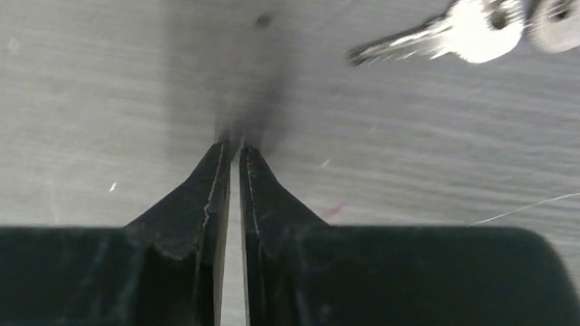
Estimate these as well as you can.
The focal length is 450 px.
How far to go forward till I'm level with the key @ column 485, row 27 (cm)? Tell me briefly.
Still 1.2cm.
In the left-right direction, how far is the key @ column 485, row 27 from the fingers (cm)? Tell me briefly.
7.0cm to the right or so.
